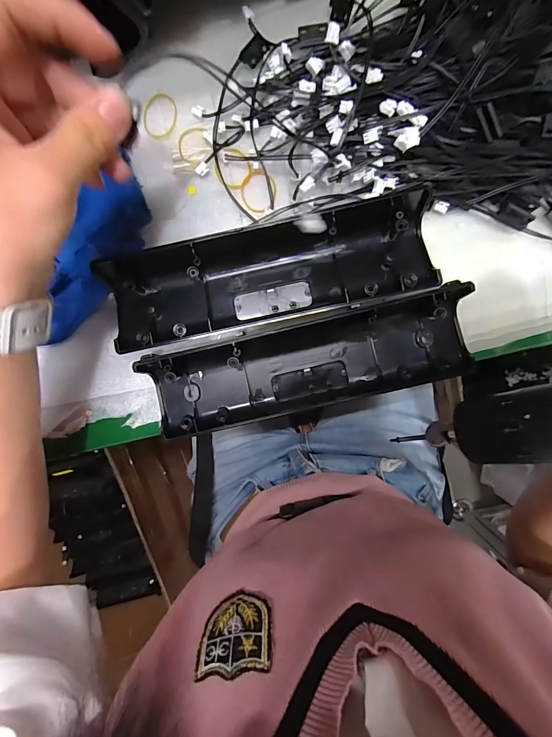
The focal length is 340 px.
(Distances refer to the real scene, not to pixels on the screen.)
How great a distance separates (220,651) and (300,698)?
4.9cm

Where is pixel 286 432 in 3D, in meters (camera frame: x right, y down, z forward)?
(0.016, 0.098, 0.518)

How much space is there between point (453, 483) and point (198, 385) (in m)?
1.133

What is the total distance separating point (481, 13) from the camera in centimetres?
22.6

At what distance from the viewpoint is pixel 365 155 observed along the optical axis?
248mm

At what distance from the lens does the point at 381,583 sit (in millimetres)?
206

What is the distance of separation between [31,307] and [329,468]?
35.2cm

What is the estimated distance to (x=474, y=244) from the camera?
26.5 cm

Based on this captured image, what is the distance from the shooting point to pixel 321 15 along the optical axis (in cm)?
25.6

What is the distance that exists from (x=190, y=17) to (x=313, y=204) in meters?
0.171

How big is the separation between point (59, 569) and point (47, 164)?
1228 mm

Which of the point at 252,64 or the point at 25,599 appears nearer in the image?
the point at 25,599

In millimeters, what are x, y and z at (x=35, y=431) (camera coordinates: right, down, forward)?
(-155, 41, 217)

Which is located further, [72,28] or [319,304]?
[319,304]

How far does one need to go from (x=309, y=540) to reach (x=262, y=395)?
0.120 meters

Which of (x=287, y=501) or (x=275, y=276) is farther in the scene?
(x=287, y=501)

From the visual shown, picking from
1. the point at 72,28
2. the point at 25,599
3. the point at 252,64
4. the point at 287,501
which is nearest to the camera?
the point at 72,28

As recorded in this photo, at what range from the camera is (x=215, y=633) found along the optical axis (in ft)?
0.643

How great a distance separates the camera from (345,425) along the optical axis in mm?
493

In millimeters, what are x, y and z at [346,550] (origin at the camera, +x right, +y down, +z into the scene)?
(50, 130, 241)

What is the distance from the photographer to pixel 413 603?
0.626 ft

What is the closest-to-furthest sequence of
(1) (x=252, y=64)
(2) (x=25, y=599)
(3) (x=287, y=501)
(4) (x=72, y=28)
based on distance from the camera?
(4) (x=72, y=28) < (2) (x=25, y=599) < (1) (x=252, y=64) < (3) (x=287, y=501)

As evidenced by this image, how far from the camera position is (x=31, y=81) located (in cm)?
15.3
